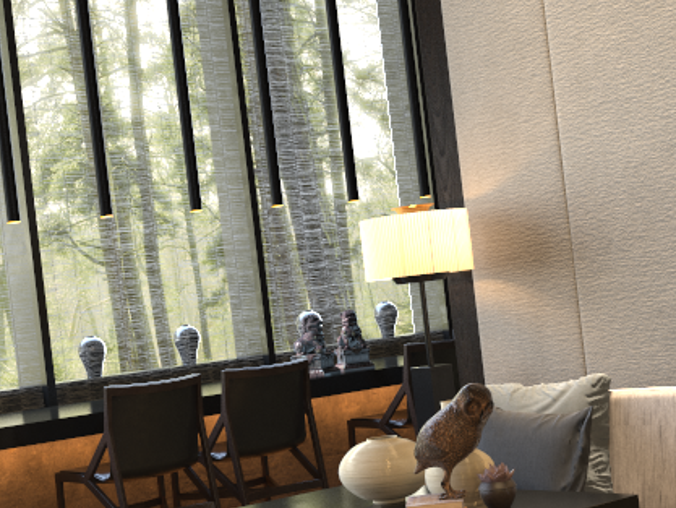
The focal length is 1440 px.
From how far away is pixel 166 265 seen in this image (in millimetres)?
8323

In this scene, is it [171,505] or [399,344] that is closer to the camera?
[171,505]

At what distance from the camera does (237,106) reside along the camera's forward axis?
8.71m

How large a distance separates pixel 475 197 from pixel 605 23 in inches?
31.9

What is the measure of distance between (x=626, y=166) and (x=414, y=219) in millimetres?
708

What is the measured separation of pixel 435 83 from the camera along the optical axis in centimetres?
523

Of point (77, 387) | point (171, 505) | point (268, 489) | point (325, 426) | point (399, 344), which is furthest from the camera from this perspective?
point (399, 344)

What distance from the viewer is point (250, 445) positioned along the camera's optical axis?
6.16m

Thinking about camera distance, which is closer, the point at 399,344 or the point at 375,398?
the point at 375,398

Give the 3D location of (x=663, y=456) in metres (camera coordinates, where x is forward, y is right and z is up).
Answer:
(4.17, 0.94, -0.59)

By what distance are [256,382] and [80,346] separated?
2092 millimetres

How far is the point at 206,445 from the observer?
19.5 ft

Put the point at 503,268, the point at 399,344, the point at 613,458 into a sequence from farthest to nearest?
the point at 399,344 > the point at 503,268 > the point at 613,458

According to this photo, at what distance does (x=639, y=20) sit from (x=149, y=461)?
2.66 metres

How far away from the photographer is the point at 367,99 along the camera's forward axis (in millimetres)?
9422

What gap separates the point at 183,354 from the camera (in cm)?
834

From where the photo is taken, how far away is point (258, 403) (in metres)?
6.16

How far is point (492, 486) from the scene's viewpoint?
337cm

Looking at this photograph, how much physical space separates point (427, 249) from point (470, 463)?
1466 millimetres

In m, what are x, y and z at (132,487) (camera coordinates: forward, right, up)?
(6.60, -0.96, -1.08)

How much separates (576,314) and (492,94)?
0.83m

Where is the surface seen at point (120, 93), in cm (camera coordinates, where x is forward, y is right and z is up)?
(825, -125, 92)

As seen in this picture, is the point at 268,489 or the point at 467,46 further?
the point at 268,489
